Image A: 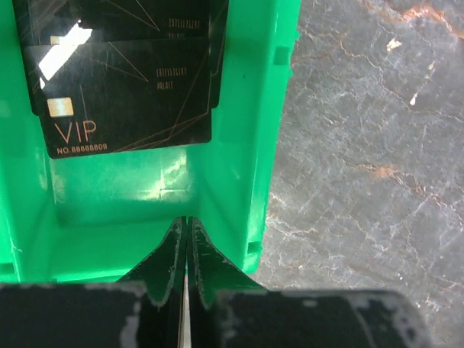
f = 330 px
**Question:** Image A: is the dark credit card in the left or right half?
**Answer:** left

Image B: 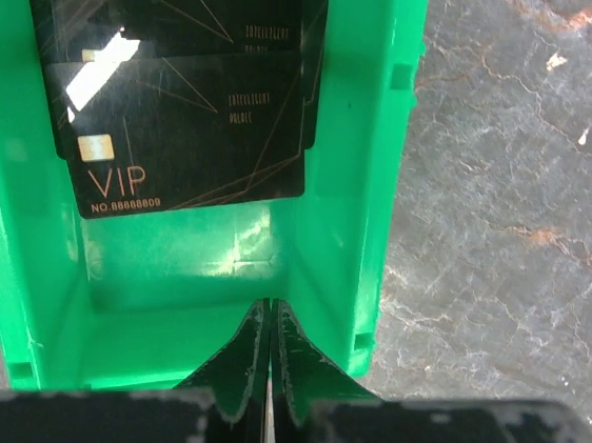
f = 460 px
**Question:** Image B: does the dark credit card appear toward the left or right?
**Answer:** left

